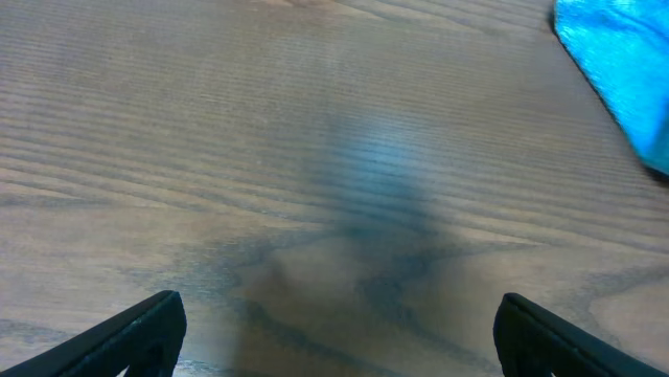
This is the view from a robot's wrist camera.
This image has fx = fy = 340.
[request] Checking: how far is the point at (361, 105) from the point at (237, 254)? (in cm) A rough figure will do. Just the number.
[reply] 13
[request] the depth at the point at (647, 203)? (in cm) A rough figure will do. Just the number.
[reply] 23
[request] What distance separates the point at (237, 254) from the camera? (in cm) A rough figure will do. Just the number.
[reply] 18
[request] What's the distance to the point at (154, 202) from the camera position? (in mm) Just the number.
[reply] 188
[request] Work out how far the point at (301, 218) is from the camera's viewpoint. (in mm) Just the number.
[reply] 194
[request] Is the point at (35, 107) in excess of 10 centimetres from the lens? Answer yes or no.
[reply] yes
